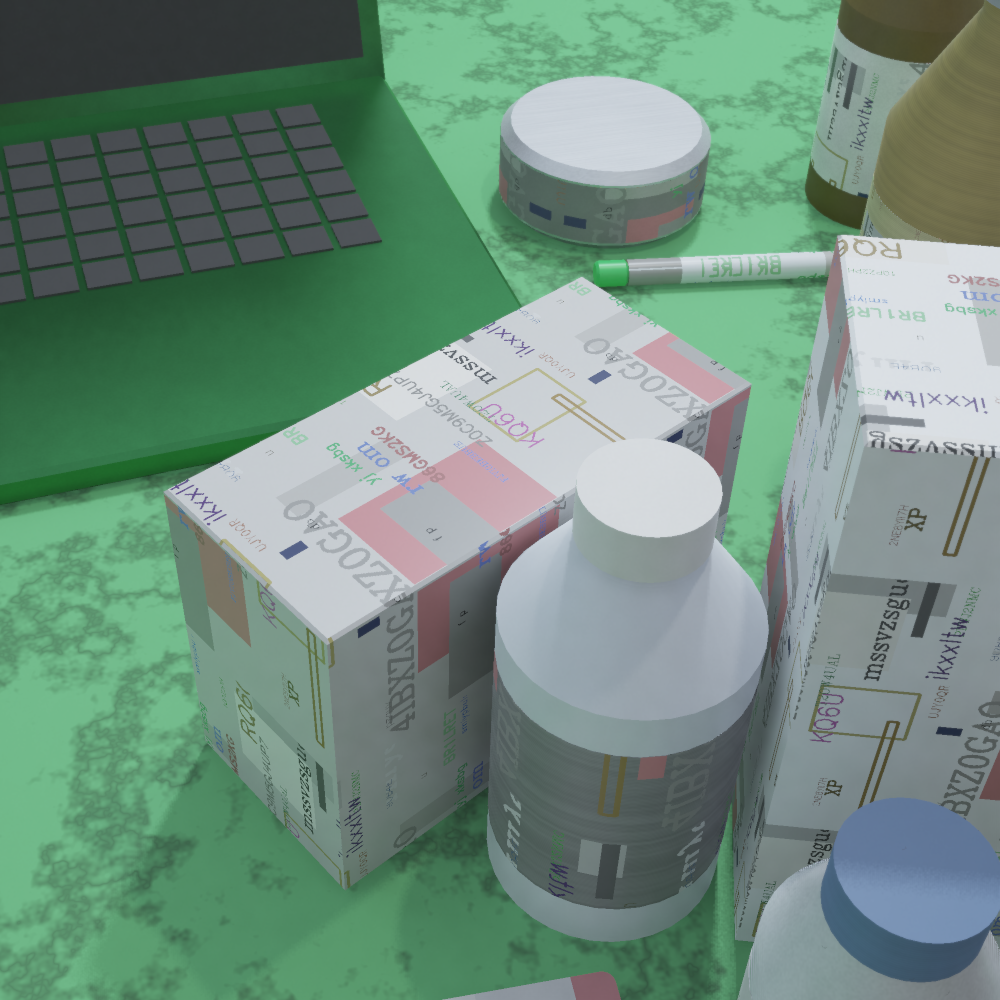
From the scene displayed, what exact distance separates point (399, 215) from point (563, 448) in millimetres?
253

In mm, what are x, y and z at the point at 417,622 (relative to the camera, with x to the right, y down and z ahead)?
(-18, 27, 331)

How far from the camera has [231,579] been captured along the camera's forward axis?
33.7cm

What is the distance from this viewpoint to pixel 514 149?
58.5 cm

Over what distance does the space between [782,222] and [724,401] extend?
259 mm

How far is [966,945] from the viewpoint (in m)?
0.26

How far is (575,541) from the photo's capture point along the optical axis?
31.0 cm

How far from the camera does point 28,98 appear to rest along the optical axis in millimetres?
624

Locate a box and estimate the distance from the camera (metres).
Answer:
(412,559), 0.330 metres

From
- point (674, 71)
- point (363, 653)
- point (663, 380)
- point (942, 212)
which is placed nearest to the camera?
point (363, 653)

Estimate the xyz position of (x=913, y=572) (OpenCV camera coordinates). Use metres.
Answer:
(0.077, 0.014, 0.277)

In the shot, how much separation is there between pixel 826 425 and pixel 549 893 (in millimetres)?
137

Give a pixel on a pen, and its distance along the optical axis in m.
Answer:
[712, 269], 0.571 m

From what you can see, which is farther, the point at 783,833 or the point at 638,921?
the point at 638,921

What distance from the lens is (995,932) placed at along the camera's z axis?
0.35 meters

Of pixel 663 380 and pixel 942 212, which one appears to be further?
pixel 942 212

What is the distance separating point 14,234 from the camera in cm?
56.7

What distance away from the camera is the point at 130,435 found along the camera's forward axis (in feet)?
1.59

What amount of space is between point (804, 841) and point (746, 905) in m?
0.03
